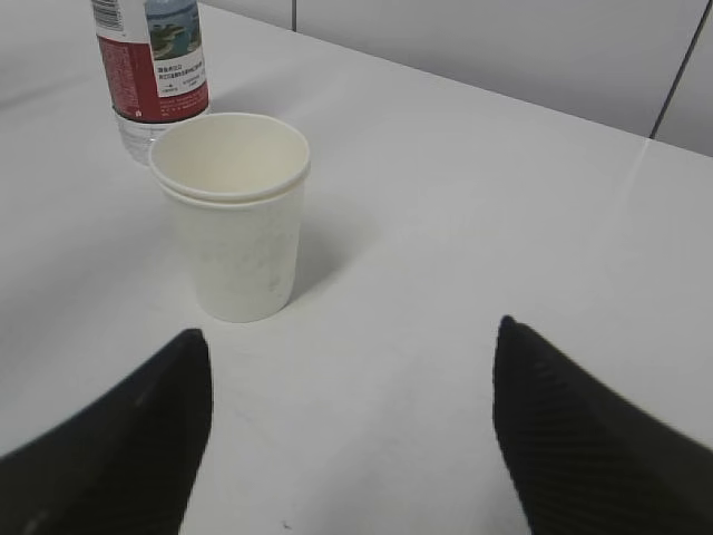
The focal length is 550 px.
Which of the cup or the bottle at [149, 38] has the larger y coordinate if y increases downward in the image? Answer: the cup
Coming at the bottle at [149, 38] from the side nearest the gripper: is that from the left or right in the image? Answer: right
